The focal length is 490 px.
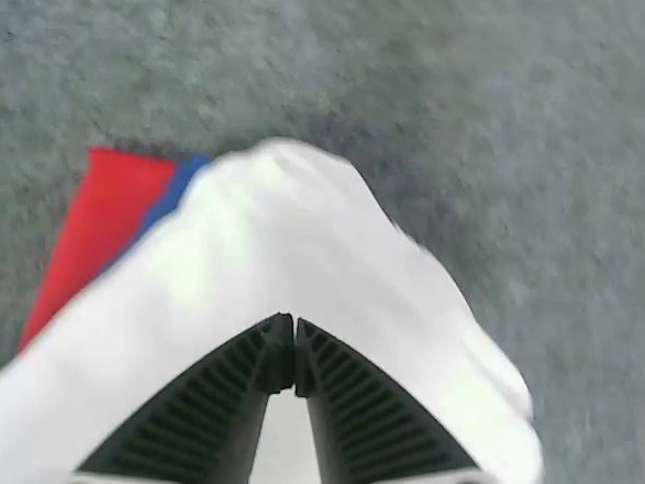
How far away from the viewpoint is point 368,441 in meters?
0.087

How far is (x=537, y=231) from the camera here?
0.956 feet

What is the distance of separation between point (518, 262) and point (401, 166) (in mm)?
93

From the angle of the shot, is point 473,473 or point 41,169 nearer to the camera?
point 473,473

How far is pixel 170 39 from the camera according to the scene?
0.214 meters

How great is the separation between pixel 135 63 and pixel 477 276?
0.201 metres

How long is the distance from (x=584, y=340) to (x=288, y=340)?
255mm

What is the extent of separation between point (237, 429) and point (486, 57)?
0.826ft

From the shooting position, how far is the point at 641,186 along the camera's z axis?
1.057 ft

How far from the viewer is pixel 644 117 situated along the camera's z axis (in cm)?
32.2

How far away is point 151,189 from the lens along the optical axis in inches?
7.46

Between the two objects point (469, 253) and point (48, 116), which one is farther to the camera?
point (469, 253)

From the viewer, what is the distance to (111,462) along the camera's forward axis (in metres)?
0.079

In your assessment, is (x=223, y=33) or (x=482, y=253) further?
(x=482, y=253)

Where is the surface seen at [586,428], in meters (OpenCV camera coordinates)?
(0.166, 0.117, 0.310)

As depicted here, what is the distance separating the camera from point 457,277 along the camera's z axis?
0.891 ft

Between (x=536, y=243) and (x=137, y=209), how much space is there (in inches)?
8.72

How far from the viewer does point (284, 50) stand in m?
0.233

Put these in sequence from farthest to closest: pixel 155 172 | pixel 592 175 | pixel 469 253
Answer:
pixel 592 175, pixel 469 253, pixel 155 172

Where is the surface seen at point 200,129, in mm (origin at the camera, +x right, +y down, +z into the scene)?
(-54, -50, 220)

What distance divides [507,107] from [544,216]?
68 mm

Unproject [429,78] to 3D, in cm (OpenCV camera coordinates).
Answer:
(5.6, -8.6, 26.2)

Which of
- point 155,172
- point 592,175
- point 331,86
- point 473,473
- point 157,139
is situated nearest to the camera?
point 473,473
